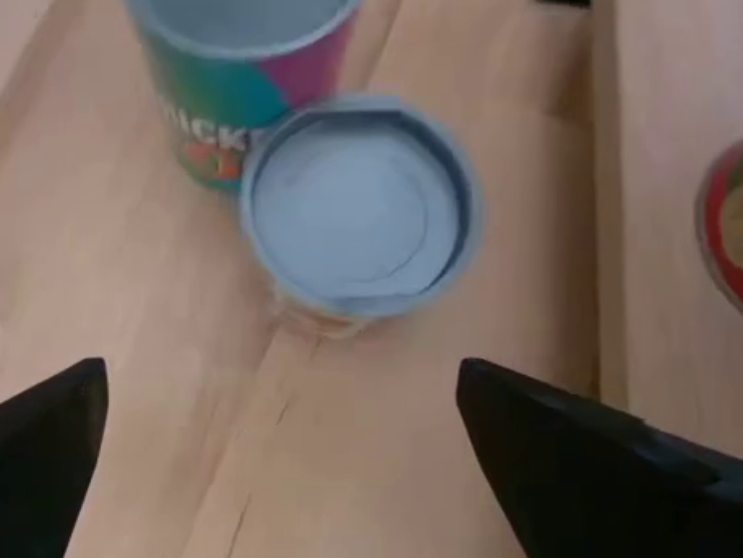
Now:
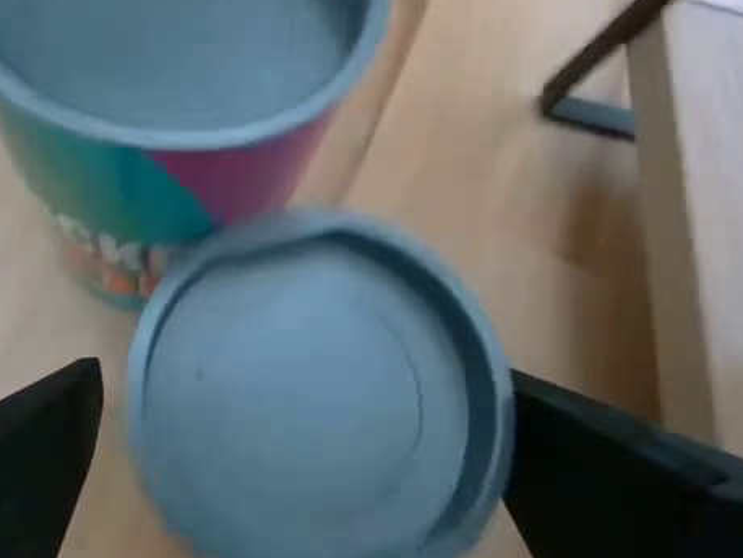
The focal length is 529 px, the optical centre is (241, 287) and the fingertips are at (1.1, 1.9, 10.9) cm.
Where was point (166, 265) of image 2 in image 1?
[257, 144]
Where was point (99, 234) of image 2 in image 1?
[219, 128]
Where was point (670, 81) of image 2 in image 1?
out of view
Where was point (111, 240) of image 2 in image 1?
[226, 130]
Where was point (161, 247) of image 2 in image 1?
[256, 130]
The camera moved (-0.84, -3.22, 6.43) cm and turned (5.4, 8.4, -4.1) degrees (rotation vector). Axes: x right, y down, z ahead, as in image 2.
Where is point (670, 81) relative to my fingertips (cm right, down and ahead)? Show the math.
Match in image 1: out of view, so can't triangulate
Depth ~ 13.4 cm
Right of the camera ~ 11.1 cm
Down from the camera ~ -5.3 cm
Offset = (right, down, depth) - fingertips = (11.1, -5.3, 13.4) - (1.1, 1.9, 10.9) = (10.0, -7.2, 2.5) cm
Between the fingers? no
